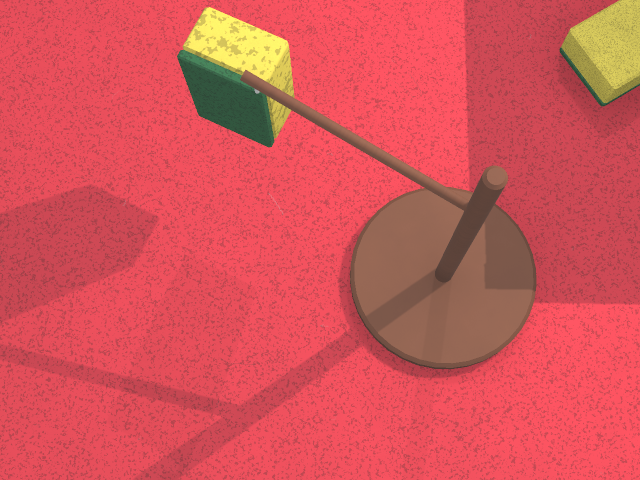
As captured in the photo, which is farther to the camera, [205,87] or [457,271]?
[457,271]

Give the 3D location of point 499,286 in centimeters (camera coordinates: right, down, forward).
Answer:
(13.4, 3.5, 65.8)

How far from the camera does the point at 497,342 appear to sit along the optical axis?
0.647 m

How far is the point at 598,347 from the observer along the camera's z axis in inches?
25.96

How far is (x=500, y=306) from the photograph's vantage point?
2.146 ft

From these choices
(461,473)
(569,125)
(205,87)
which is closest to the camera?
(205,87)

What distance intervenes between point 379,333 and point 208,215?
0.534 feet

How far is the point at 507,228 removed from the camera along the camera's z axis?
26.39 inches

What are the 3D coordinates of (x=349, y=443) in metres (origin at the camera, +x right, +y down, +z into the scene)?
(0.021, 0.148, 0.643)

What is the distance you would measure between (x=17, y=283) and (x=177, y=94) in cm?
19.5

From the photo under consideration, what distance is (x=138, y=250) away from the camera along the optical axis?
0.683 m

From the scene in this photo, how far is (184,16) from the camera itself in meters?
0.737

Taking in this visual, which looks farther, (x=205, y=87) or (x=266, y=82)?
(x=205, y=87)

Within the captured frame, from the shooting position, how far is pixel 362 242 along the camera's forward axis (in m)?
0.669

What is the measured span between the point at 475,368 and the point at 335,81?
25.5 centimetres

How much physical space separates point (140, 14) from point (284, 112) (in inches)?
9.19

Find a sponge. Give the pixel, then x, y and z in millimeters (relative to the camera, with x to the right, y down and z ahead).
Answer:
(223, 69), at (-55, -98, 506)

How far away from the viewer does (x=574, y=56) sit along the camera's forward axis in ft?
2.314
